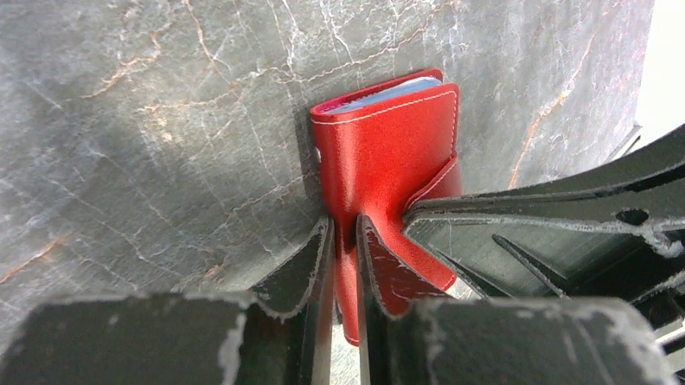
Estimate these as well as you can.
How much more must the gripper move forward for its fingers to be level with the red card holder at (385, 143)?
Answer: 0.8 inches
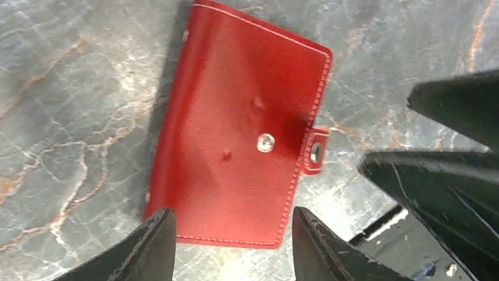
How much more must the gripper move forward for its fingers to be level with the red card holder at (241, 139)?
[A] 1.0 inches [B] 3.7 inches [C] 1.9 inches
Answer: C
